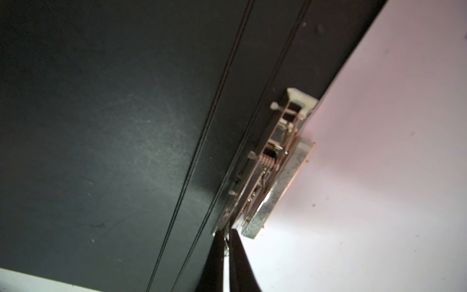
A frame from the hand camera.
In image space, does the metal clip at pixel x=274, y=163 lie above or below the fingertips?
above
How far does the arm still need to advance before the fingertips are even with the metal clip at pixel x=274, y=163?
0.8 cm
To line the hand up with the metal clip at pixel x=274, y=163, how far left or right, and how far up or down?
2.6 cm right and 4.3 cm up
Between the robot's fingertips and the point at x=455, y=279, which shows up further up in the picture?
the robot's fingertips
